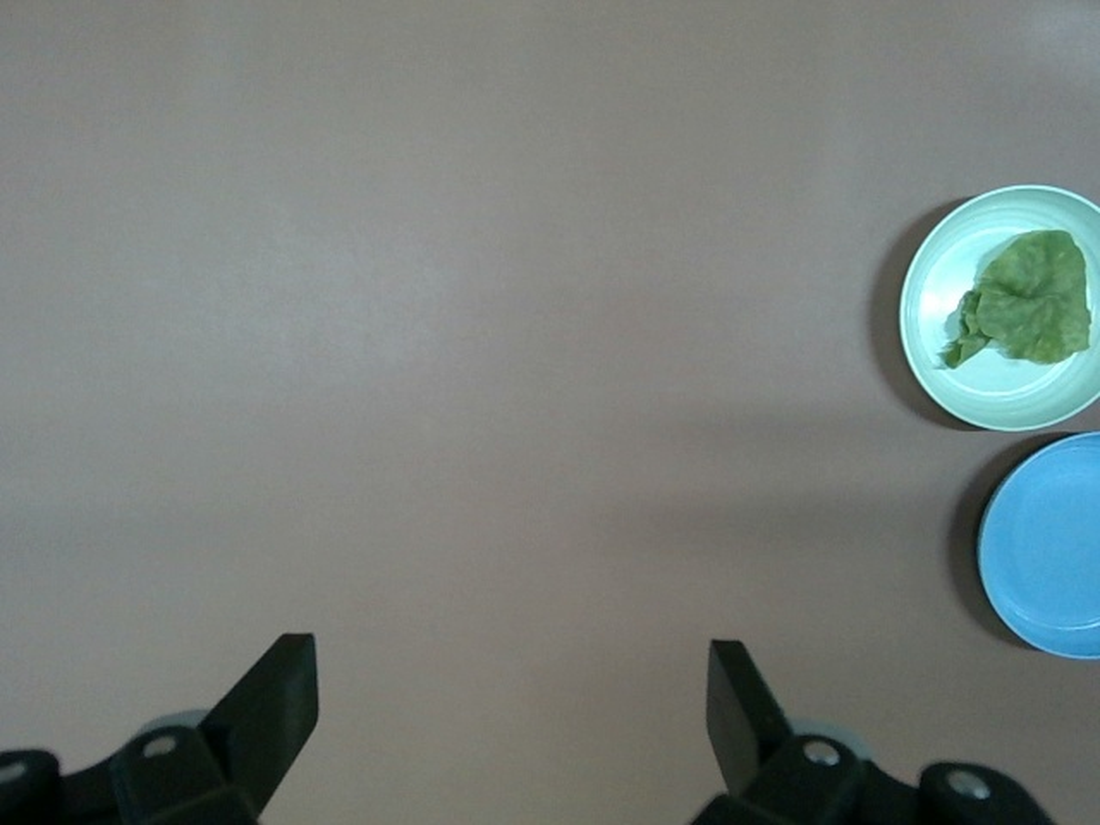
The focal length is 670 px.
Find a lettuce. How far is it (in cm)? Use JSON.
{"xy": [1032, 298], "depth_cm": 54.3}
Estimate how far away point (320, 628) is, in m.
0.583
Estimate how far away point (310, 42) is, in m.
0.536
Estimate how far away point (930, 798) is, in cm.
9.4
